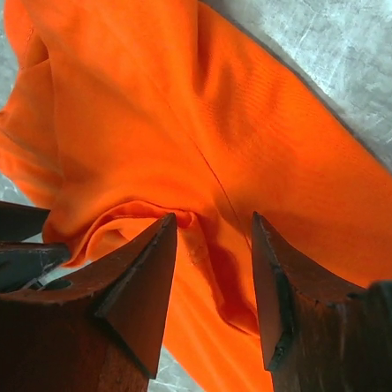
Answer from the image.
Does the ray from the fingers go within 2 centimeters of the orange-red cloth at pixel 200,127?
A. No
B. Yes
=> A.
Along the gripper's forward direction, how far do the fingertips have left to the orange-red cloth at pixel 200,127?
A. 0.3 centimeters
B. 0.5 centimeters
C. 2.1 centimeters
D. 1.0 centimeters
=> C.
